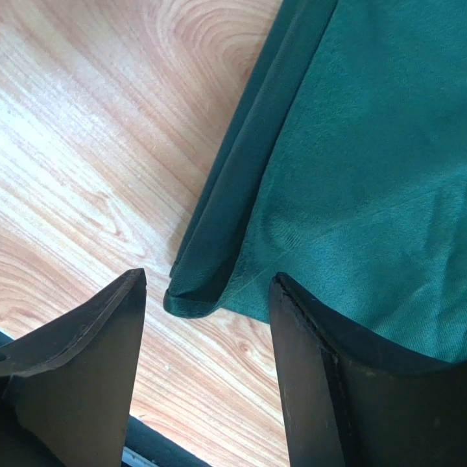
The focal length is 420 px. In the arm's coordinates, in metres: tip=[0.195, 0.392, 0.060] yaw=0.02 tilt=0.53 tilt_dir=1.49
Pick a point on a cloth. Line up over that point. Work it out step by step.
Cloth: at (435, 208)
Where the gripper would land: (200, 237)
Offset right in the image: about 0.107 m
Offset up in the image: about 0.011 m
Image right, in the arm's axes = (cos(yaw), sin(yaw)) = (cos(0.02), sin(0.02)) = (1.000, 0.020)
Image up, in the arm's axes = (-sin(yaw), cos(yaw)) = (-0.020, 1.000)
Move = offset right * image right + offset up * image up = 0.107 * (1.000, 0.020) + 0.011 * (-0.020, 1.000) = (0.107, 0.013) m
New position = tip + move = (0.195, 0.392) + (0.107, 0.013) = (0.302, 0.405) m
Length of the move = sqrt(0.107^2 + 0.013^2) = 0.108 m
Lined up already (within 0.02 m)? 0.108 >= 0.02, so no
